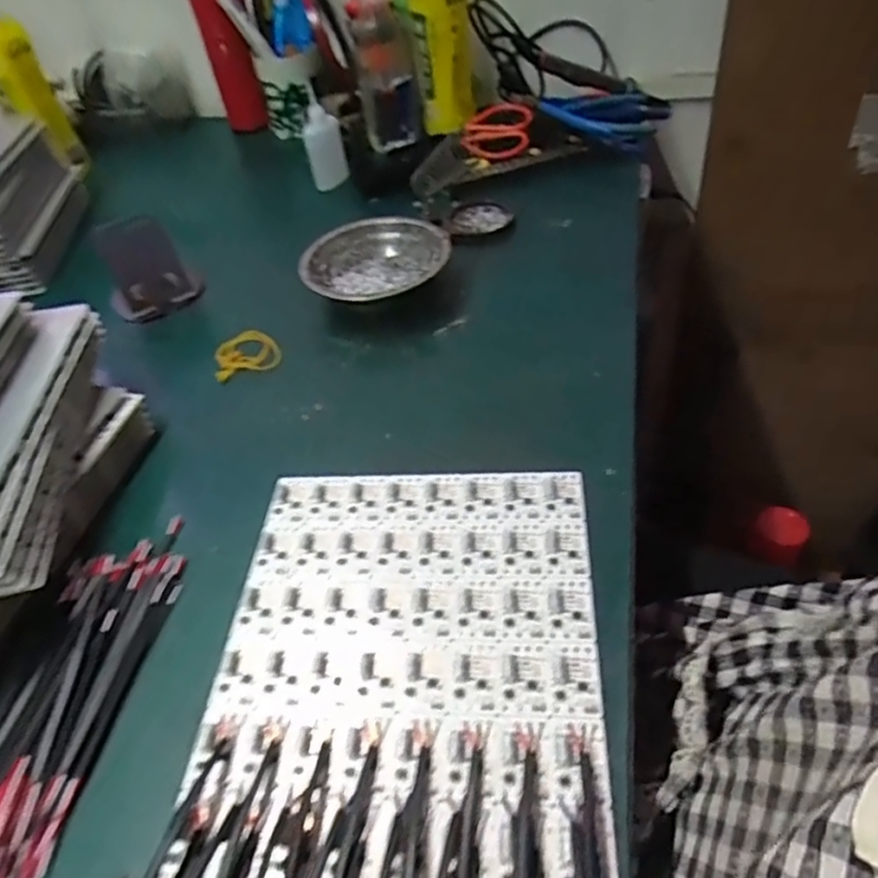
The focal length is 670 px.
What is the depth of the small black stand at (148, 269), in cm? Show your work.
Opposite edges: (131, 217), (164, 315)
Actual span ≈ 9.3 cm
Span in pixels = √((164 - 131)² + (315 - 217)²) = 103 px
Distance from the camera = focal length · actual span / span in pixels = 670 · 9.3 / 103 = 60.5 cm
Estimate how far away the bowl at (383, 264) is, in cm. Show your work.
Opposite edges: (299, 279), (451, 240)
Actual span ≈ 13.8 cm
Span in pixels = √((451 - 299)² + (279 - 240)²) = 157 px
Distance from the camera = focal length · actual span / span in pixels = 670 · 13.8 / 157 = 58.9 cm
